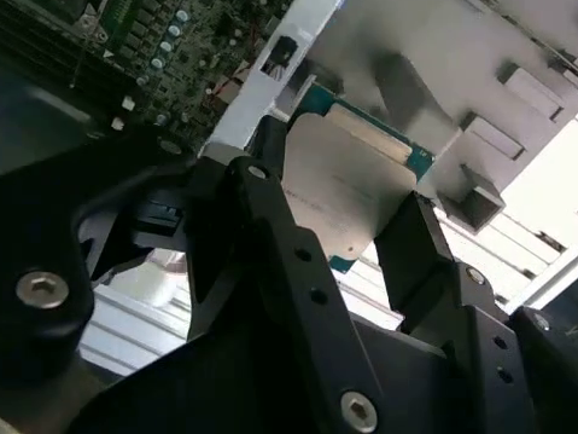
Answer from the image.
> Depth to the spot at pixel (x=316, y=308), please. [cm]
Approximately 7.6 cm
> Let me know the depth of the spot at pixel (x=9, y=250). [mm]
Approximately 66 mm
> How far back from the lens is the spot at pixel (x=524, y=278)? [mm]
Approximately 478 mm
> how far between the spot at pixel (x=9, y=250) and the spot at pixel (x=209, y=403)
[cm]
Approximately 3.4 cm
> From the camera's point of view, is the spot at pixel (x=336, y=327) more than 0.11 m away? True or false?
False
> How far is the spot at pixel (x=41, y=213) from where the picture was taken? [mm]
Approximately 74 mm
